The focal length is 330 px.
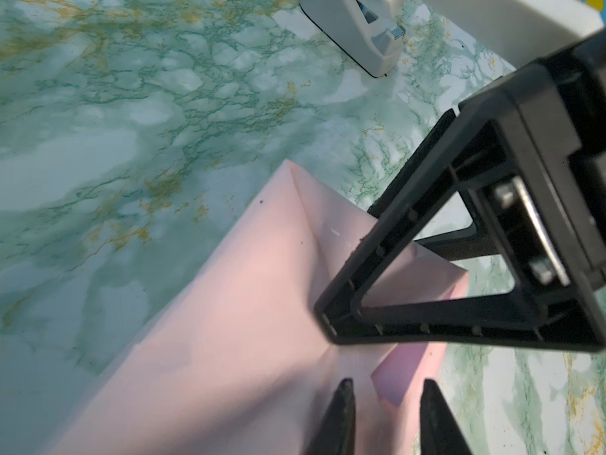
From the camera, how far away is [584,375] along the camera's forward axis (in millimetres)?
268

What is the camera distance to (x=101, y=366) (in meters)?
0.208

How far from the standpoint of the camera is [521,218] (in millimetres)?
67

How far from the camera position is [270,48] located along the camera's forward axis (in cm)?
32.8

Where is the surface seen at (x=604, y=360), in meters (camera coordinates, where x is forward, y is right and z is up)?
(0.279, 0.301, -0.129)

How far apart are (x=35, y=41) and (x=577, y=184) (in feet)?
1.105

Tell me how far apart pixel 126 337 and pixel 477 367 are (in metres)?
0.239

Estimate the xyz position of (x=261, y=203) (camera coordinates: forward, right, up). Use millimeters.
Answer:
(119, -12, 8)

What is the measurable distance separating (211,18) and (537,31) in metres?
0.316

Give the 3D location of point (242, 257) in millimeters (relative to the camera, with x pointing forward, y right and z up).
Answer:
(109, -17, -8)

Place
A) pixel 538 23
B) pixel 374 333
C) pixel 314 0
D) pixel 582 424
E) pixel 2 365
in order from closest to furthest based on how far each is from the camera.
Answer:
1. pixel 538 23
2. pixel 374 333
3. pixel 2 365
4. pixel 582 424
5. pixel 314 0

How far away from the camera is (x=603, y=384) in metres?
0.269

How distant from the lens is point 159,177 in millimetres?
255

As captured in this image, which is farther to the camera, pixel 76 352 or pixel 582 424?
pixel 582 424

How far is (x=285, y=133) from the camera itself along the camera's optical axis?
29.4cm

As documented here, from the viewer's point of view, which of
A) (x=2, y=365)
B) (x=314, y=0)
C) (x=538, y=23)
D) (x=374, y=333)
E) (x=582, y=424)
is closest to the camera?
(x=538, y=23)

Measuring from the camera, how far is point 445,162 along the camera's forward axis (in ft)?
0.238

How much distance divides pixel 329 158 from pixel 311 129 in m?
0.031

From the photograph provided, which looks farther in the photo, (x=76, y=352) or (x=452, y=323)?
(x=76, y=352)

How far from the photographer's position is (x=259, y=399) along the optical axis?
9.6 cm

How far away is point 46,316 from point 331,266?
16.9cm

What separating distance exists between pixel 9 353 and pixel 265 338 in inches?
6.48

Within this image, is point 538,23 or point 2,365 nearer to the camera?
point 538,23
